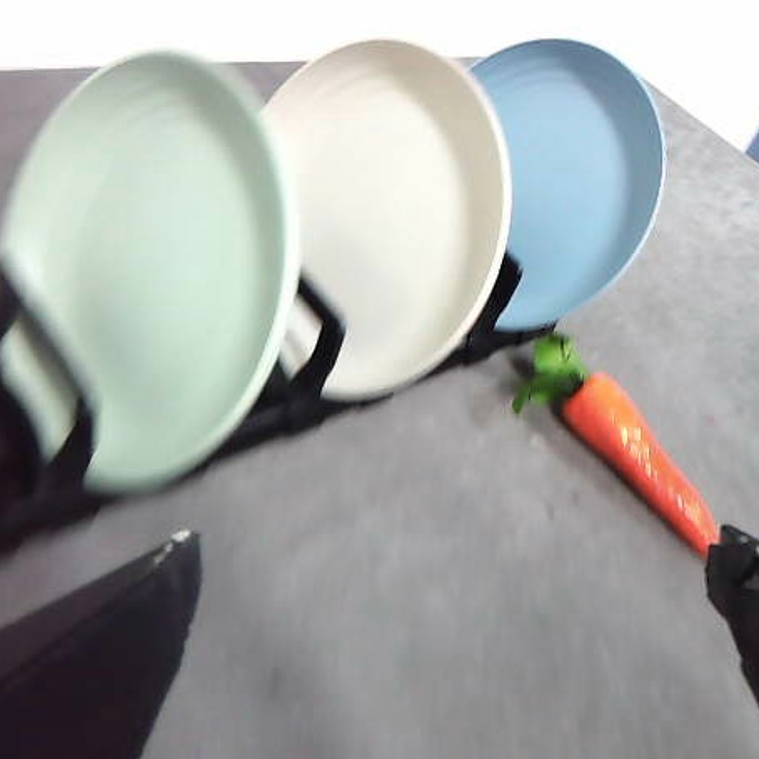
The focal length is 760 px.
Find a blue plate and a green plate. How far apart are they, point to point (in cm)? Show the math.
Blue plate: at (581, 165), depth ≈ 52.7 cm
Green plate: at (147, 267), depth ≈ 38.3 cm
Gap in the image plane ≈ 26.0 cm
Depth gap = 52.7 − 38.3 = 14.4 cm
Distance = √(gap in the image plane² + depth gap²) = √(26.0² + 14.4²) = 29.7 cm
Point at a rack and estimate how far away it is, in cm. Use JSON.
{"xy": [12, 486], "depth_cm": 35.2}
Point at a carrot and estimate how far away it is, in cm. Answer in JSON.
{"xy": [636, 456], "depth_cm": 48.8}
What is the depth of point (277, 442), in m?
0.439
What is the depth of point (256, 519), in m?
0.403
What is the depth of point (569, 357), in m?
0.524
